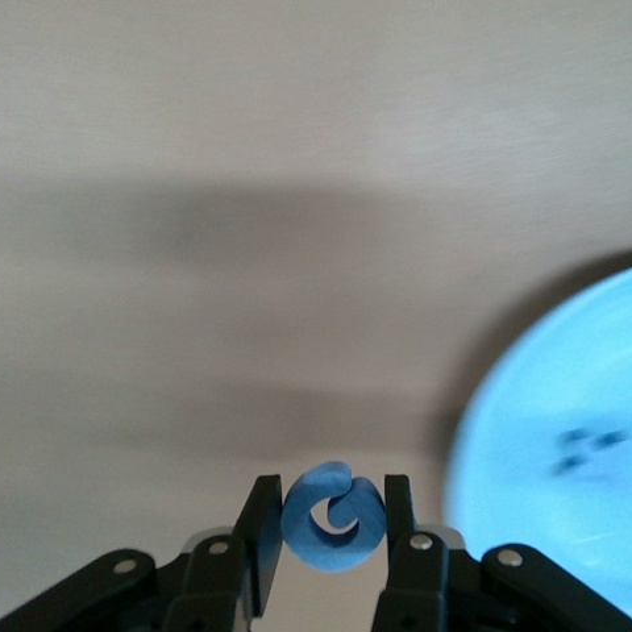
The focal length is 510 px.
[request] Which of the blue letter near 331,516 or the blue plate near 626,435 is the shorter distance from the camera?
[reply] the blue letter
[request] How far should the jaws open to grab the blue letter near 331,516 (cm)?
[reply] 2.9 centimeters
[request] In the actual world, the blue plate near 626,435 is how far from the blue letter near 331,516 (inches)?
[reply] 5.6 inches
